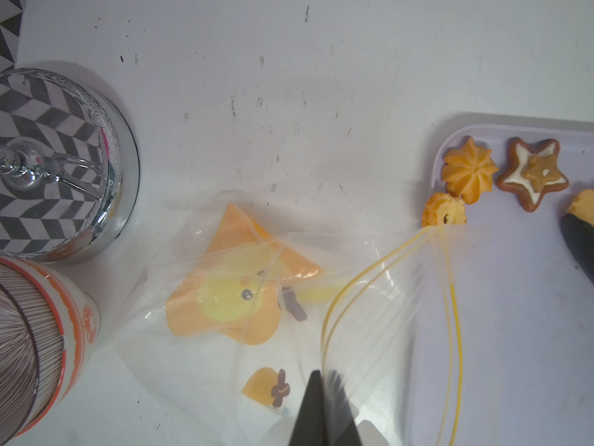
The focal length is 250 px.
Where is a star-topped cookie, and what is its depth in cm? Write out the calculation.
Pixel: (531, 177)
Opposite edges: (531, 211), (534, 149)
Span in the image = sqrt((534 - 531)**2 + (211 - 149)**2) = 62 px
Physical span ~ 4.7 cm
Depth = focal length * physical span / span in the image = 250 * 4.7 / 62 = 19.0 cm
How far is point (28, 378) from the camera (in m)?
0.143
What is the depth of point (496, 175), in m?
0.204
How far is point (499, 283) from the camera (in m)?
0.206
